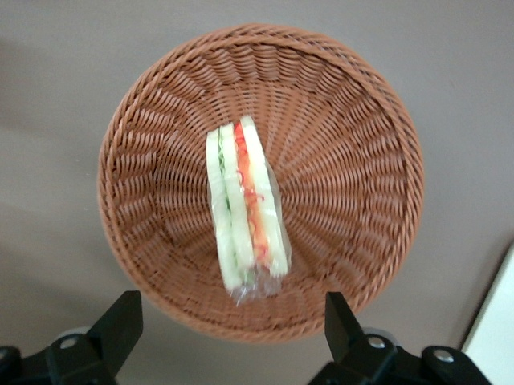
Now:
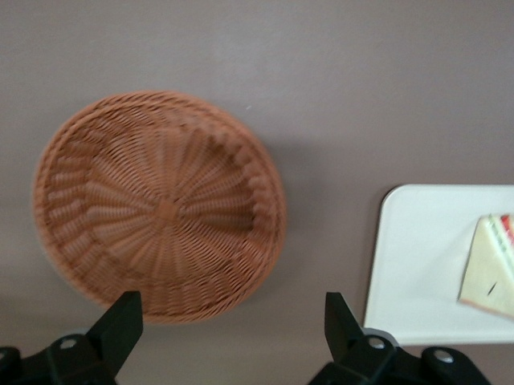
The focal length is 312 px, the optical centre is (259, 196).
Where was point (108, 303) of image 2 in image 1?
[154, 292]
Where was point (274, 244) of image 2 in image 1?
[391, 267]
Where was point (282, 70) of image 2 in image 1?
[445, 58]
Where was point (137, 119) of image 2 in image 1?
[262, 69]
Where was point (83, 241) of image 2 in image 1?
[144, 205]
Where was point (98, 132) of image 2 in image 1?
[211, 71]
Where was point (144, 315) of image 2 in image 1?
[195, 319]
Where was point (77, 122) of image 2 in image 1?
[199, 47]
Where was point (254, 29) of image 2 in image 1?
[430, 0]
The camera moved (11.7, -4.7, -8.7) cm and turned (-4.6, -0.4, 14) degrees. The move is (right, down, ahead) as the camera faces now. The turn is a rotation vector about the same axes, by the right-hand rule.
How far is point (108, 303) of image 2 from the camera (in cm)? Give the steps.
Same point in image 1: (154, 292)
Lens distortion: small
Without the rotation = (154, 292) rotated by (4.6, 0.4, -14) degrees = (182, 287)
Parallax in x = 182 − 108 = 74 px
Pixels from centre = 182 − 259 = -77 px
Depth = (focal length × move right − pixels from centre × move ahead) ÷ parallax = (312 × 11.7 − (-77) × (-8.7)) ÷ 74 = (3650.4 − 669.9) ÷ 74 = 2980.5 ÷ 74 = 40.3 cm
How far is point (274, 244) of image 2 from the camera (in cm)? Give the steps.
Same point in image 1: (391, 267)
Lens distortion: small
Without the rotation = (391, 267) rotated by (4.6, 0.4, -14) degrees = (402, 208)
Parallax in x = 402 − 274 = 128 px
Pixels from centre = 402 − 259 = 143 px
Depth = (focal length × move right − pixels from centre × move ahead) ÷ parallax = (312 × 11.7 − 143 × (-8.7)) ÷ 128 = (3650.4 − (-1244.1)) ÷ 128 = 4894.5 ÷ 128 = 38.2 cm
